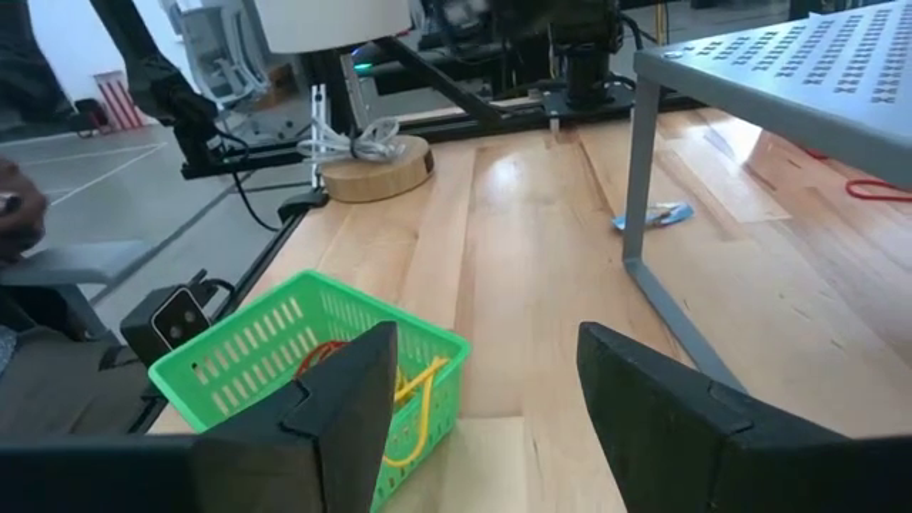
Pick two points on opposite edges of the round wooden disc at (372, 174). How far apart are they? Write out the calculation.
Actual size ≈ 13.3 cm
Opposite edges: (328, 192), (431, 153)
Size in pixels = √((431 - 328)² + (192 - 153)²) = 110 px
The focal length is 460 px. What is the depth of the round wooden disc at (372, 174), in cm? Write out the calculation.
Distance from the camera = focal length · actual size / size in pixels = 460 · 13.3 / 110 = 55.6 cm
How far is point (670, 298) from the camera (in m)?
0.317
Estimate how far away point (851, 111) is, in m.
0.152
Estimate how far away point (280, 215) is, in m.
0.564
